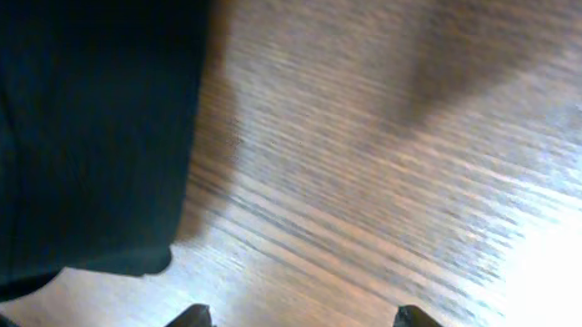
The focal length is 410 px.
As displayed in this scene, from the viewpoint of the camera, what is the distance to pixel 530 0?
0.084 m

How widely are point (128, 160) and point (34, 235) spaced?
39mm

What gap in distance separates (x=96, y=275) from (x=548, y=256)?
0.260m

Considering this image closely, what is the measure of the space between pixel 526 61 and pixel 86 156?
12.2 centimetres

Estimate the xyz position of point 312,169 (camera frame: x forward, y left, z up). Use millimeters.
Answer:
(134, -7, -2)

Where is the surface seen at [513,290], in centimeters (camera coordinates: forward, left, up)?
(11.8, -6.7, -3.8)

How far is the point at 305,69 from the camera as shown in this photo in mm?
118

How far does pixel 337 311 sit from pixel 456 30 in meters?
0.116

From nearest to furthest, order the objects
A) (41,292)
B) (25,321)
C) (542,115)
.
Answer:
1. (542,115)
2. (41,292)
3. (25,321)

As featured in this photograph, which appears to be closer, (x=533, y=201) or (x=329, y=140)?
(x=533, y=201)

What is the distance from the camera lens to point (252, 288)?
7.29 inches

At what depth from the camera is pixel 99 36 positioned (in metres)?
0.111

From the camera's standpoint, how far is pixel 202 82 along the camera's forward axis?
0.140 meters

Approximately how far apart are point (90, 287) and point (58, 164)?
0.196 metres

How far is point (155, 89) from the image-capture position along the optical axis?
0.128 metres

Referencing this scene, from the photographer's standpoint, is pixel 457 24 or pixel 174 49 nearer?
pixel 457 24

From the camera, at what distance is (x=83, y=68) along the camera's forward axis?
4.41 inches

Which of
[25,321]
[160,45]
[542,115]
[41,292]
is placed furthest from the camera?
[25,321]

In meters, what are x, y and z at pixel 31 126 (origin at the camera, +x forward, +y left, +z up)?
(0.113, 0.071, 0.010)

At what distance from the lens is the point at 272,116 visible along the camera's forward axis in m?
0.132

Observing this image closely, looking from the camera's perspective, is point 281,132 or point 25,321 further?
point 25,321

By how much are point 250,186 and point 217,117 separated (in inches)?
1.11

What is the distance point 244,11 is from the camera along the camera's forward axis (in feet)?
0.392
